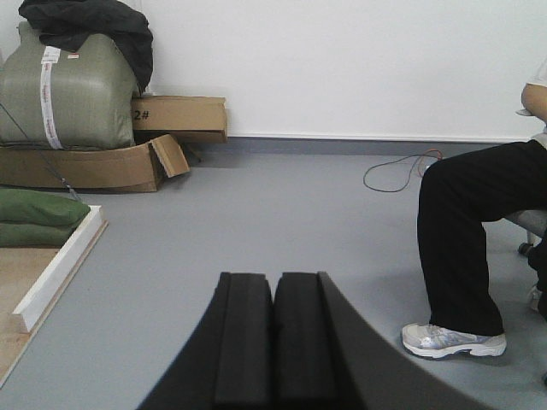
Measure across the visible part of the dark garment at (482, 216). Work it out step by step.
Actual size ≈ 51.6 cm
Opposite edges: (482, 150), (482, 334)
Size in the image = 334 - 150 = 184 px
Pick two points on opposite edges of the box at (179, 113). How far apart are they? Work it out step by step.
Actual size ≈ 24.5 cm
Opposite edges: (179, 96), (179, 141)
Size in the image = 141 - 96 = 45 px
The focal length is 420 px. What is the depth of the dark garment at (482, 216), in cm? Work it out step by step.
Depth = focal length × actual size / size in the image = 420 × 51.6 / 184 = 117.8 cm
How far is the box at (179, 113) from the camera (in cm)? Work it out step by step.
Depth = focal length × actual size / size in the image = 420 × 24.5 / 45 = 228.7 cm
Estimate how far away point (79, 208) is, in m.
1.69
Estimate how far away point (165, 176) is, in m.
2.29
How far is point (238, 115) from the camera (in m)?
2.50
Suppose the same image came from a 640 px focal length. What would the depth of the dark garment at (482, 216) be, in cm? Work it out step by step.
Depth = focal length × actual size / size in the image = 640 × 51.6 / 184 = 179.5 cm
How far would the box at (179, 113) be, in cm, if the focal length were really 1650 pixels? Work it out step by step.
Depth = focal length × actual size / size in the image = 1650 × 24.5 / 45 = 898.3 cm
